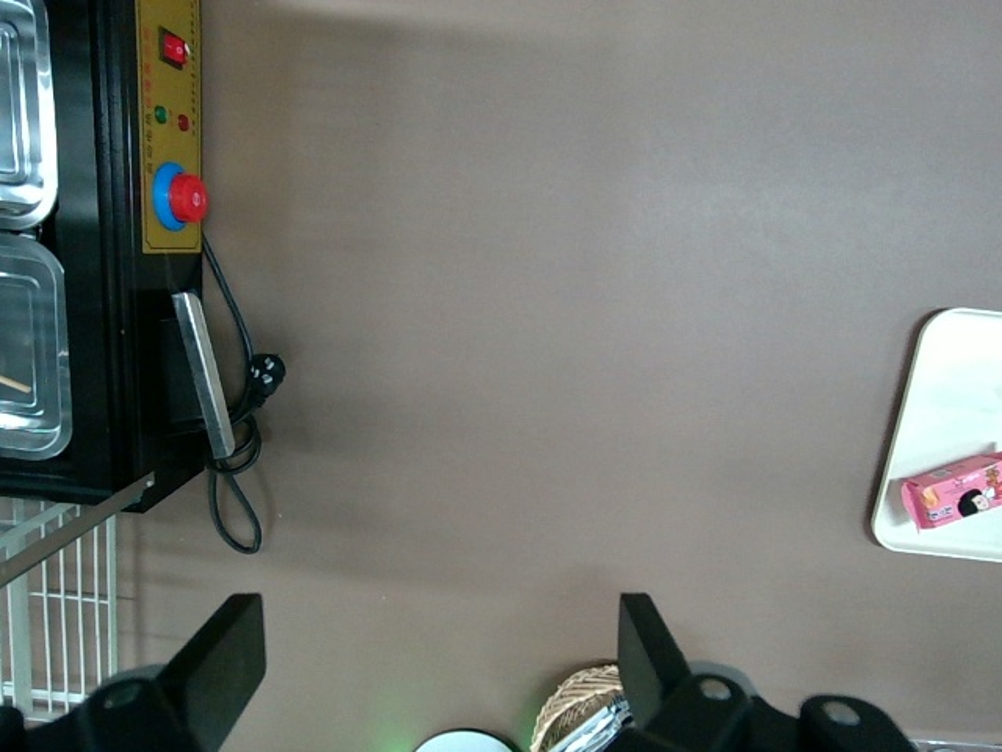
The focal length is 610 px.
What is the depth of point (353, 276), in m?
0.598
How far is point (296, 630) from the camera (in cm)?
68.6
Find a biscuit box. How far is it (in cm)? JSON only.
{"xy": [955, 492], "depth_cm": 58.4}
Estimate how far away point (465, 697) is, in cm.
69.6
